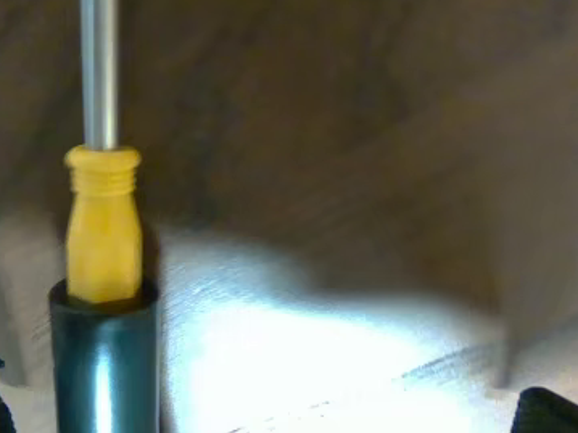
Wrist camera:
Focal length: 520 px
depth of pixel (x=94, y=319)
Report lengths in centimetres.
7.8
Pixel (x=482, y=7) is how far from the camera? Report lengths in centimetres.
8.2
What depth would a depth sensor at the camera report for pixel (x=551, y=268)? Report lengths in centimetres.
9.5
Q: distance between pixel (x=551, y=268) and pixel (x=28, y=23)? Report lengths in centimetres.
9.7
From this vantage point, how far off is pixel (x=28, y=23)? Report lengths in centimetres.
8.0
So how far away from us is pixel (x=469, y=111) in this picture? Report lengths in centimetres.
8.7
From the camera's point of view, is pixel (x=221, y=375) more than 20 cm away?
no
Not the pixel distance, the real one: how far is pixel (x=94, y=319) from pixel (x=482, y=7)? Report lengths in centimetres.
7.6
